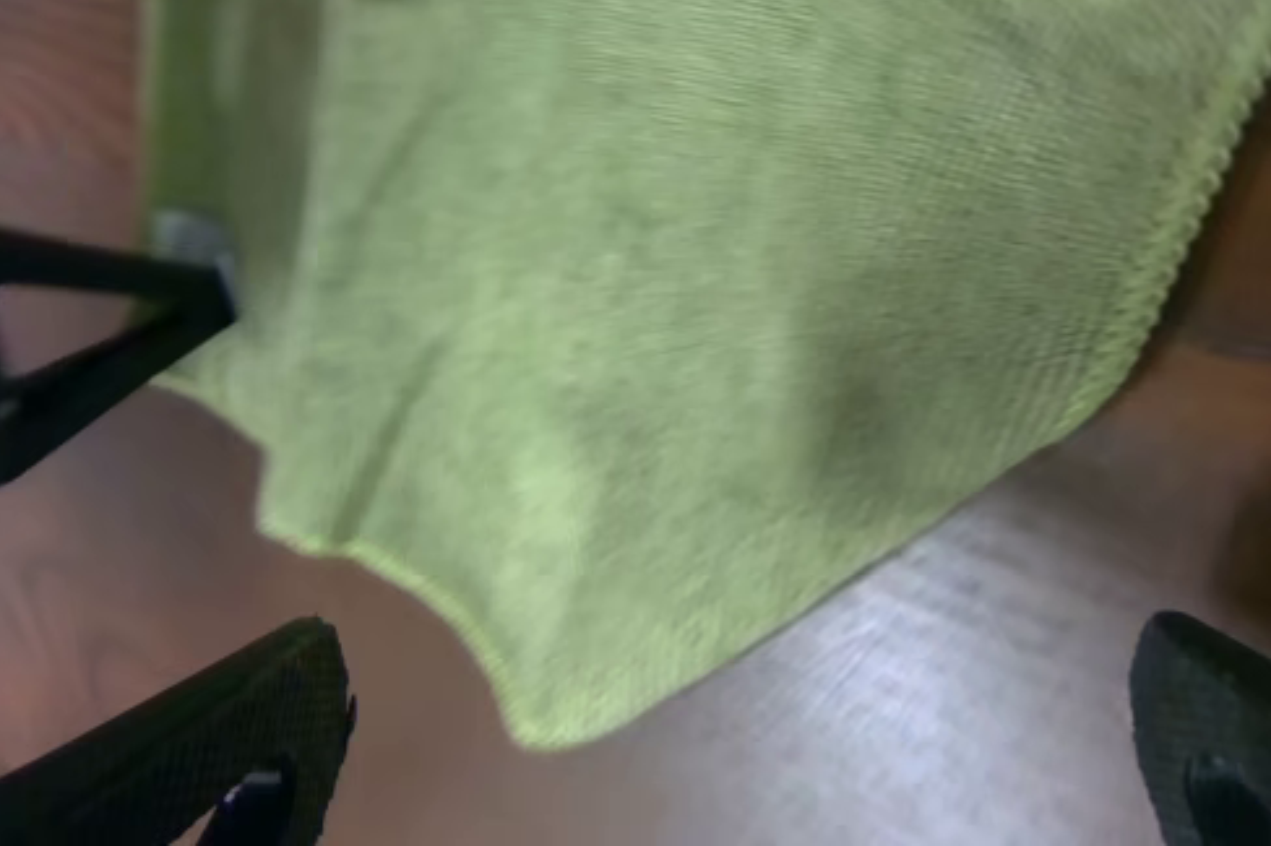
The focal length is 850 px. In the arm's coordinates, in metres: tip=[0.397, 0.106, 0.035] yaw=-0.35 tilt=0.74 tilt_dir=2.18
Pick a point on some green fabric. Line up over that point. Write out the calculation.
Green fabric: pixel (709, 191)
Going straight down, the gripper lands at: (900, 592)
Error right in the picture ≈ -0.035 m
Error up in the picture ≈ 0.065 m
Picture right, in the arm's axes = (cos(yaw), sin(yaw)) = (cos(-0.35), sin(-0.35)) = (0.939, -0.343)
Picture up, in the arm's axes = (-sin(yaw), cos(yaw)) = (0.343, 0.939)
Move = error right · picture right + error up · picture up = -0.035 · (0.939, -0.343) + 0.065 · (0.343, 0.939) = (-0.011, 0.073) m
New position = tip + move = (0.397, 0.106) + (-0.011, 0.073) = (0.386, 0.179) m
Distance to move = √((-0.011)² + 0.073²) = 0.074 m
Already lined up (within 0.02 m)? 0.074 ≥ 0.02, so no
